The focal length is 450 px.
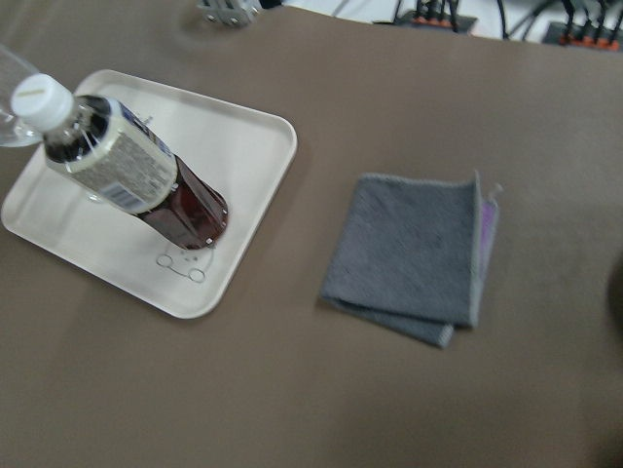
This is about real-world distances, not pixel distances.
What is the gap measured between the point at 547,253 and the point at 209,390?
11.99 inches

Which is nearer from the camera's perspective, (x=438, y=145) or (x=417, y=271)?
(x=417, y=271)

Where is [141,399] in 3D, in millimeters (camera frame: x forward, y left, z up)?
(406, 154, -150)

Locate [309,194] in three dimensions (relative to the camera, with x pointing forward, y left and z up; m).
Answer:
(0.430, 0.003, 0.036)

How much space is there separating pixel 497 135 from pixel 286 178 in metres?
0.198

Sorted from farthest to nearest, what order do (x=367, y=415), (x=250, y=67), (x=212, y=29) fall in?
(x=212, y=29), (x=250, y=67), (x=367, y=415)

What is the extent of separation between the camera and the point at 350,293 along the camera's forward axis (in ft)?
1.264

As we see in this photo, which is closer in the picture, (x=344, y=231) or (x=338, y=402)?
(x=338, y=402)

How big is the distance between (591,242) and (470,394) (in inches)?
6.03

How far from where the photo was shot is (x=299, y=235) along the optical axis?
1.375 feet

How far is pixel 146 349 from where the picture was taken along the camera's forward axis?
16.56 inches

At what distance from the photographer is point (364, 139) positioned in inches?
17.09

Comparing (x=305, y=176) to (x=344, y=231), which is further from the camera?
(x=305, y=176)

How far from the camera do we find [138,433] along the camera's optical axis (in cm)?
39.6

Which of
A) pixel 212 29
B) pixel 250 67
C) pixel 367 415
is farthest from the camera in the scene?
pixel 212 29

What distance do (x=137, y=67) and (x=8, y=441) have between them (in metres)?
0.421

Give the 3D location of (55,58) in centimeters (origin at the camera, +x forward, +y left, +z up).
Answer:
(58.4, 33.4, 22.6)

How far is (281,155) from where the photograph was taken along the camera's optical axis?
450 mm

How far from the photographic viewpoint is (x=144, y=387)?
409mm

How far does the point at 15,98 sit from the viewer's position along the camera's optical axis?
29.1 cm

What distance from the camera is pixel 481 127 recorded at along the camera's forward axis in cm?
40.9

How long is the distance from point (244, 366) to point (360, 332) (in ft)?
0.346

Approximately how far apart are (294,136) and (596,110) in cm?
27.0
